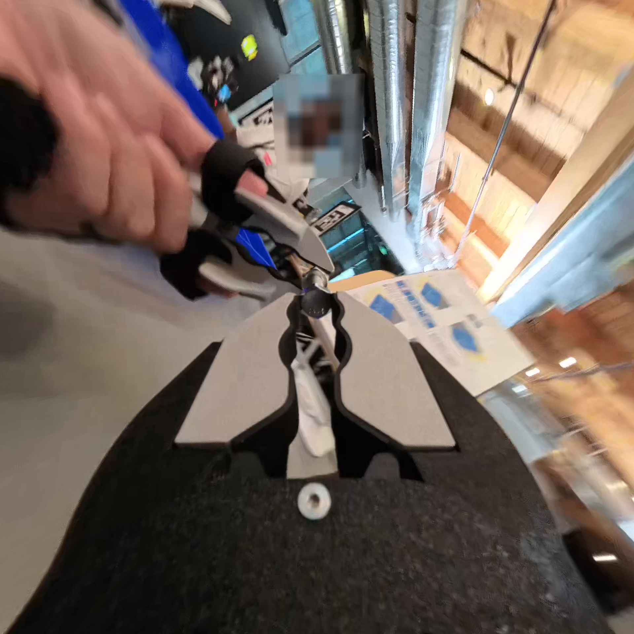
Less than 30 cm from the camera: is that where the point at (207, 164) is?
Yes.
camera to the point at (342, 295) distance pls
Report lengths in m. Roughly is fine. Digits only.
0.12
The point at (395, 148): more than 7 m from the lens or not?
No.
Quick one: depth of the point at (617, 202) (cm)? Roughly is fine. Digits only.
163
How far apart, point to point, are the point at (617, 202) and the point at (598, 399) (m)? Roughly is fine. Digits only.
3.96
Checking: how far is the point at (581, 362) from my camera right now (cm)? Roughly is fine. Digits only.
344
